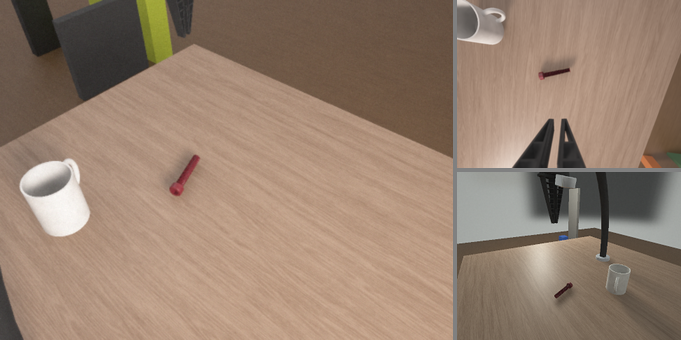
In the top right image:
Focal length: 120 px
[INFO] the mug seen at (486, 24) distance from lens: 274 mm
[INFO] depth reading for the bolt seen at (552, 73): 361 mm
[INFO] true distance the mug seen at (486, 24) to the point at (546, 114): 305 mm
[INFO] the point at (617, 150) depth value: 451 mm
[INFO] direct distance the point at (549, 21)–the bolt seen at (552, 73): 151 mm
